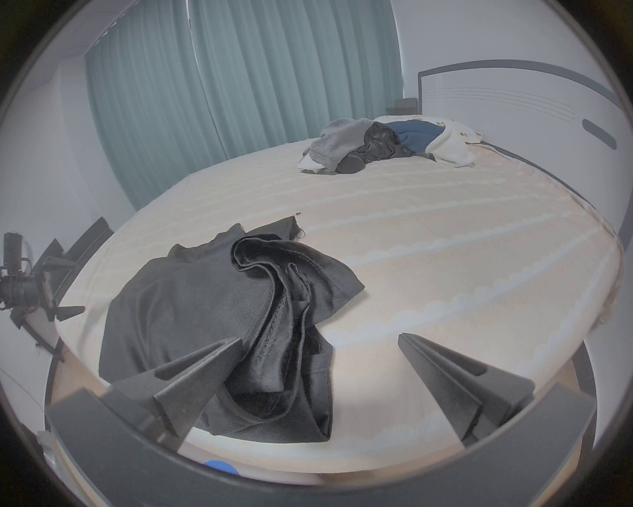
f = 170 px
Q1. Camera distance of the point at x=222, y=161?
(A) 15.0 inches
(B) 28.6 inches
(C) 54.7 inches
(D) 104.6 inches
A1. C

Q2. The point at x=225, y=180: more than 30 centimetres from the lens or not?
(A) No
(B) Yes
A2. B

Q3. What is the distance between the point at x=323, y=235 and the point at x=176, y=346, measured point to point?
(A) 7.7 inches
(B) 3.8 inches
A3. A

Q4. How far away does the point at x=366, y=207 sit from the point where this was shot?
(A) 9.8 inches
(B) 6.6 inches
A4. A

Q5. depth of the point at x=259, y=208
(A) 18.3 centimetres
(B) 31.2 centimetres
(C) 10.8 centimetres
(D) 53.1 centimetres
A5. B

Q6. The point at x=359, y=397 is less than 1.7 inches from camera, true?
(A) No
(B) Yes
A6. A

